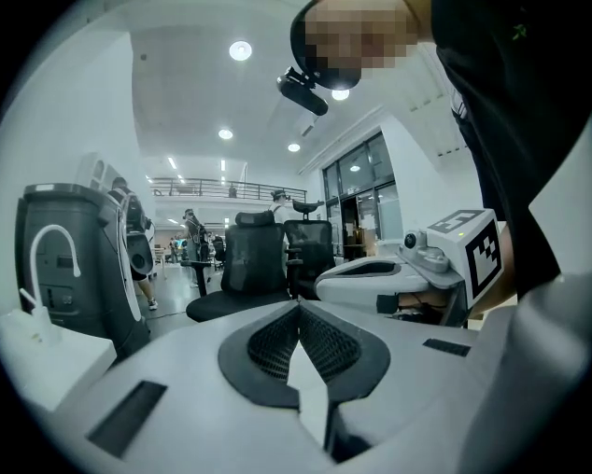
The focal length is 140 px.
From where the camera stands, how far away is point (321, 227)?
58.82 inches

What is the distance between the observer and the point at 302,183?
721.8cm

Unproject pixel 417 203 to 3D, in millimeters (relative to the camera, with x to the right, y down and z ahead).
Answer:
(3157, -864, 2934)

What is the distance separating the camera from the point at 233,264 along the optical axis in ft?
3.426

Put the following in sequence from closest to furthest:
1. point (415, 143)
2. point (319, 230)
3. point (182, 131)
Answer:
point (319, 230) → point (415, 143) → point (182, 131)

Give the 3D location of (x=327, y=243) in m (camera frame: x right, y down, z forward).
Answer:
(0.325, 0.063, 1.445)

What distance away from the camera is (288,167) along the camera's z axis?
23.075 ft

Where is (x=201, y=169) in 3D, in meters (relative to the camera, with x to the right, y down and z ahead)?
(-4.612, -3.295, 5.747)

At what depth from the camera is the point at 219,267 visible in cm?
406.2

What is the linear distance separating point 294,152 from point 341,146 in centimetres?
232.0

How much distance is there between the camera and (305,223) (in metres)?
1.476

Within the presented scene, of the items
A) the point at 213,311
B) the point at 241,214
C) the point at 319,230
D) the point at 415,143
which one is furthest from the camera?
the point at 415,143

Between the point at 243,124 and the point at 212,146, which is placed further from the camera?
the point at 212,146

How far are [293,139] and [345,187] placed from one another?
301.3 cm

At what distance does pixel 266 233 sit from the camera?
1.197 metres

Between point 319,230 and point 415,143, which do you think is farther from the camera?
point 415,143

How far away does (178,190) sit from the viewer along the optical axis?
4.508 meters

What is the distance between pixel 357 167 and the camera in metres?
4.931

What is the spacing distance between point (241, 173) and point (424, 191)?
750.1 cm

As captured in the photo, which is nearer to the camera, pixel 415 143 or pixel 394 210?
pixel 415 143

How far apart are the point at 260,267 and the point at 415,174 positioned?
4.272m

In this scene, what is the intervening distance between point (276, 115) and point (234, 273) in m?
5.598

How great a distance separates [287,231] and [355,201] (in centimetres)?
470.1
